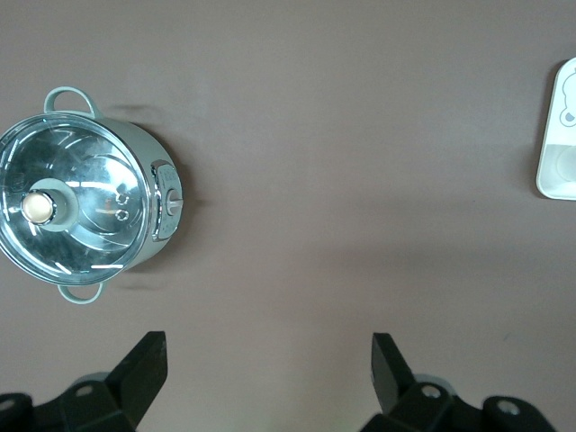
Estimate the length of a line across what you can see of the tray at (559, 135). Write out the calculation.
Real size ≈ 19.4 cm
Edges: (555, 76), (555, 199)
Apparent size = 199 - 76 = 123 px
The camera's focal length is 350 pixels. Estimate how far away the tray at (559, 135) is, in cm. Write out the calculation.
Depth = focal length * real size / apparent size = 350 * 19.4 / 123 = 55.2 cm
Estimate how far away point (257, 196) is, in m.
0.604
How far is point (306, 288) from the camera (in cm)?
62.6
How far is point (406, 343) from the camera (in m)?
0.633
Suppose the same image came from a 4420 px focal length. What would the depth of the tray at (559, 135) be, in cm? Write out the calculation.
Depth = focal length * real size / apparent size = 4420 * 19.4 / 123 = 697.1 cm
